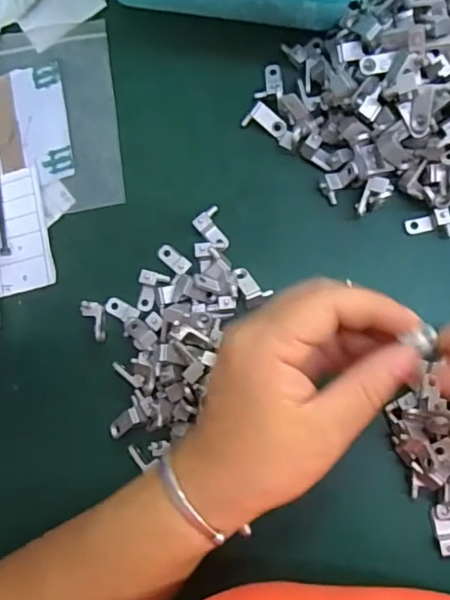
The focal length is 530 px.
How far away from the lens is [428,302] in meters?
0.29

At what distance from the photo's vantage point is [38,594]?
23.3cm

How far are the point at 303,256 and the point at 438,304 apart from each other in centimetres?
8.1

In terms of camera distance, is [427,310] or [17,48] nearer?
[427,310]

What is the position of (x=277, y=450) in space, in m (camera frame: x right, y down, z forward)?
(0.021, 0.059, 0.203)

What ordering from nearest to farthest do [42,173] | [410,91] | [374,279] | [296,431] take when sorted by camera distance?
[296,431]
[410,91]
[374,279]
[42,173]

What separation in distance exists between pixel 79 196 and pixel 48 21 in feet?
0.39

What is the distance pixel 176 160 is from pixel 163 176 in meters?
0.01

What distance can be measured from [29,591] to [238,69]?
0.30 m

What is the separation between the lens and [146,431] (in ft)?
0.99

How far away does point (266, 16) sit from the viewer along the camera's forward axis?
1.008 feet

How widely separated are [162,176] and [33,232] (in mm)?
86

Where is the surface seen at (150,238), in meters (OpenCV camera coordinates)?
(-0.045, -0.037, 0.322)

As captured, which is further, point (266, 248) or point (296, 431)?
point (266, 248)

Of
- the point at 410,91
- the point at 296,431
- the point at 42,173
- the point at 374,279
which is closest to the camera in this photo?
the point at 296,431

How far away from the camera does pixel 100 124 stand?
333 mm

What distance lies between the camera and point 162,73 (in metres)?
0.33

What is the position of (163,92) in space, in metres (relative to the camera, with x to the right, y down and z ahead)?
(-0.038, -0.127, 0.329)

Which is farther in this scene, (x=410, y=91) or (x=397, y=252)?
(x=397, y=252)

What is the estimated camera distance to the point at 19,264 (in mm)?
329

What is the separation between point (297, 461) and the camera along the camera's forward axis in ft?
0.68

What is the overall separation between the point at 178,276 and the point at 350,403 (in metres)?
0.14

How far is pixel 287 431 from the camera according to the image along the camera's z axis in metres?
0.20
